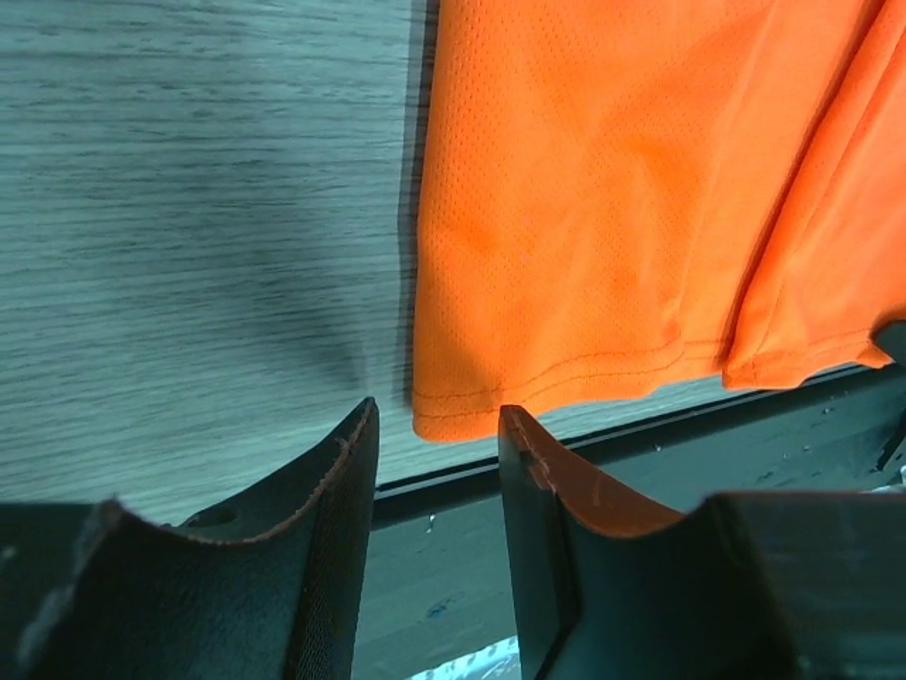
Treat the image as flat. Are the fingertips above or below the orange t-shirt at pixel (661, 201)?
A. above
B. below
B
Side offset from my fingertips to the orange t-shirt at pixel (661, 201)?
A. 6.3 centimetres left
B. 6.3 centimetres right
B
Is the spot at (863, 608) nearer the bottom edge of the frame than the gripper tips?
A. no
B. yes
B
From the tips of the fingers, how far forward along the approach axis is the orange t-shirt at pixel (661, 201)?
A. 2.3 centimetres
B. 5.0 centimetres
B
